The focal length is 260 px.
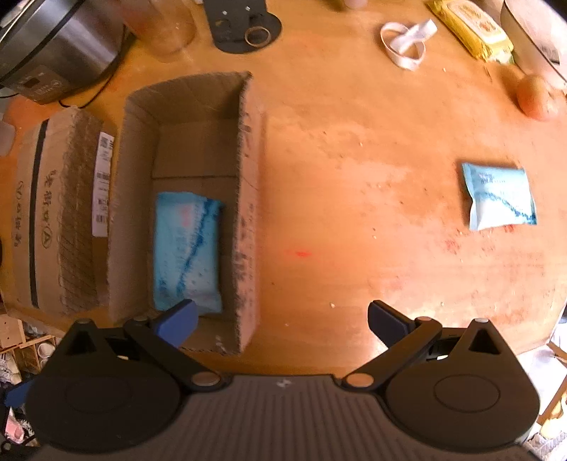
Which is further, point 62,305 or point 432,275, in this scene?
point 432,275

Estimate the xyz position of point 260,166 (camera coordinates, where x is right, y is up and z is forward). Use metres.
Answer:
(-0.021, 0.073, 0.262)

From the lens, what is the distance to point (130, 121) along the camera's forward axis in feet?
0.673

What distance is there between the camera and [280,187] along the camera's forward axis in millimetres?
261

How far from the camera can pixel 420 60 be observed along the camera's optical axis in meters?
0.236

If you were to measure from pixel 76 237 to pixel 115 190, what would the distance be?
8.2 centimetres

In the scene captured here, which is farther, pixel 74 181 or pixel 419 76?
pixel 419 76

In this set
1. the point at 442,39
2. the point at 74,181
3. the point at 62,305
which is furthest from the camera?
the point at 442,39

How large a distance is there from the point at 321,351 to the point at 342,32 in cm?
38.9

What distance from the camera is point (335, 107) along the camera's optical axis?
0.259m

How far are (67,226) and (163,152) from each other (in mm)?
134

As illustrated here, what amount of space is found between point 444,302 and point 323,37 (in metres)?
0.353

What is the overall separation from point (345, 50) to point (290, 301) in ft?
0.999

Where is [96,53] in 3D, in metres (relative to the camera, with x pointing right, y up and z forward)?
(-0.238, 0.236, 0.208)

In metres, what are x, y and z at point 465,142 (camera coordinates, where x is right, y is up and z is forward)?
(0.222, 0.116, 0.246)

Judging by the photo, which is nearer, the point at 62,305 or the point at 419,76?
the point at 62,305

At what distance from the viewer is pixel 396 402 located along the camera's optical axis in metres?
0.045

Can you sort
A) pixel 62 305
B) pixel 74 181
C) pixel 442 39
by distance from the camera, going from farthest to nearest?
pixel 442 39
pixel 74 181
pixel 62 305

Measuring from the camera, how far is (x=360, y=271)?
25.4 centimetres

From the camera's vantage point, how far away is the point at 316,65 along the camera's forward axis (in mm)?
261

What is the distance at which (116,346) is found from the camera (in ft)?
0.239

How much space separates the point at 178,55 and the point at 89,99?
6.51 inches

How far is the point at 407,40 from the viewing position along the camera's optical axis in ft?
0.755
